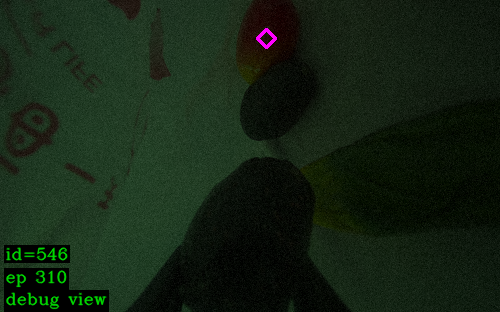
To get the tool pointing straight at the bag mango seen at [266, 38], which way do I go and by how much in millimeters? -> right: 25, up: 103
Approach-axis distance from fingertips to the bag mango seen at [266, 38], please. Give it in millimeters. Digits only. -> 97
